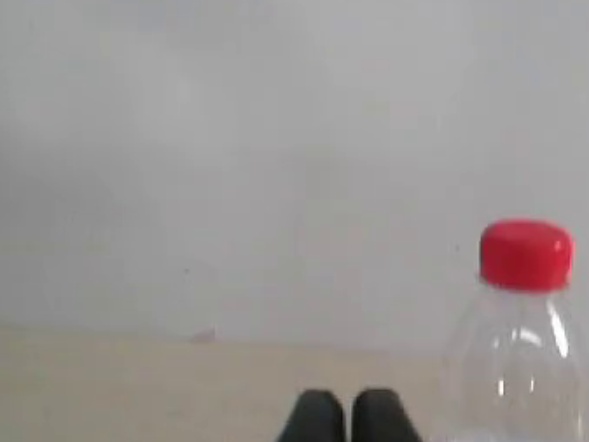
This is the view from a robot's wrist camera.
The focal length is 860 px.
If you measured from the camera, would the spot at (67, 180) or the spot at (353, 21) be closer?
the spot at (353, 21)
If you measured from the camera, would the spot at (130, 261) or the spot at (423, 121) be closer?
the spot at (423, 121)
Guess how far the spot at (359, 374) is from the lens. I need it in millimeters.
685 mm
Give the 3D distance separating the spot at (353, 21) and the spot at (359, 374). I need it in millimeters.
275 mm
